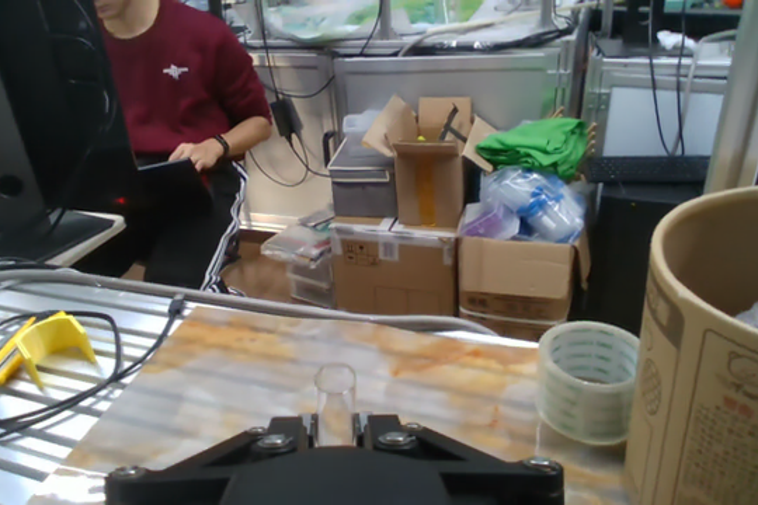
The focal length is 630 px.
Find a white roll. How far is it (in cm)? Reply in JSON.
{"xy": [587, 349], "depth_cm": 59.4}
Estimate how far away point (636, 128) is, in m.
1.831
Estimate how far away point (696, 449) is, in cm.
38.9
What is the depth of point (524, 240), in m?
1.647
